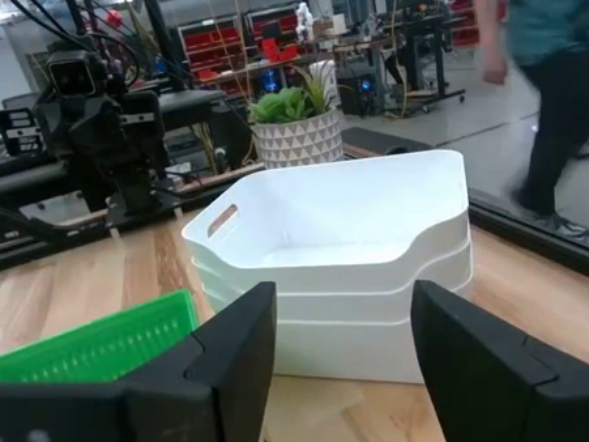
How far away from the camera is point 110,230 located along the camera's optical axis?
0.693m

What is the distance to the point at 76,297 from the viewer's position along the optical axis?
1.682 ft

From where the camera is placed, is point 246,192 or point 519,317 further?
point 246,192

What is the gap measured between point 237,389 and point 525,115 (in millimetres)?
3281

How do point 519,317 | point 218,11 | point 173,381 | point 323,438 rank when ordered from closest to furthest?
point 173,381, point 323,438, point 519,317, point 218,11

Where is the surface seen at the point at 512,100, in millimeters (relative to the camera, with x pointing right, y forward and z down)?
(1599, 3070, -885)

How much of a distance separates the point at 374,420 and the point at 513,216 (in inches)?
11.34

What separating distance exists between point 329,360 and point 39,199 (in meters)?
0.739

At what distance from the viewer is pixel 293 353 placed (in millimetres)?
324

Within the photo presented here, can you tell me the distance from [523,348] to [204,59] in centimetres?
344.5

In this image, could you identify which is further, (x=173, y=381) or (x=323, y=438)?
(x=323, y=438)

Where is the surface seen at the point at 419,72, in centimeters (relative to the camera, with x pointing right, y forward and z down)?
(100.1, 336.8, -118.3)

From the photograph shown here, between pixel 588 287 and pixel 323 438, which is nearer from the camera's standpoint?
pixel 323 438

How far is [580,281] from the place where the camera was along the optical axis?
1.200ft

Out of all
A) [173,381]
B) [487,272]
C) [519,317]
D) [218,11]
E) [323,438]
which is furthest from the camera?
[218,11]

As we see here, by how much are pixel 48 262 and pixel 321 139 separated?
1.480 feet

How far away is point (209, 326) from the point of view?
7.7cm

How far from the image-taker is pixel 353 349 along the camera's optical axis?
0.990 feet

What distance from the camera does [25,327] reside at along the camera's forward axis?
470 mm

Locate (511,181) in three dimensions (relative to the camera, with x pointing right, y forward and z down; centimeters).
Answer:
(112.8, 217.8, -20.7)

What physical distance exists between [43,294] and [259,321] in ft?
1.824

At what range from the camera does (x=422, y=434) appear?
0.858 feet

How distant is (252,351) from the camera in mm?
75
